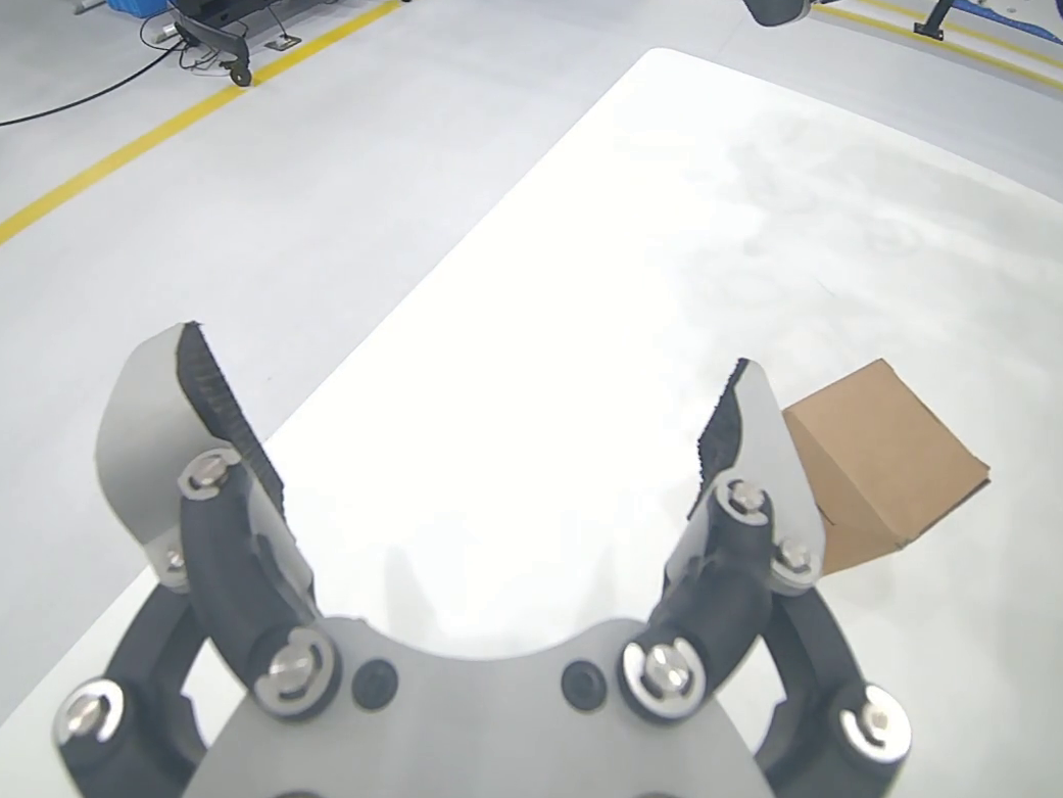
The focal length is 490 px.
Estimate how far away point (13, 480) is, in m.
0.915
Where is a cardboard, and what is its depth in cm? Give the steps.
Position in the image: (885, 468)
Edge pixels: (833, 383), (915, 538)
Size in the image = sqrt((915 - 833)**2 + (538 - 383)**2) = 175 px
Physical size ~ 8.5 cm
Distance from the camera = focal length * physical size / size in the image = 490 * 8.5 / 175 = 23.8 cm
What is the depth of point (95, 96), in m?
1.778
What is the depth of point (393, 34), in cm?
204.9
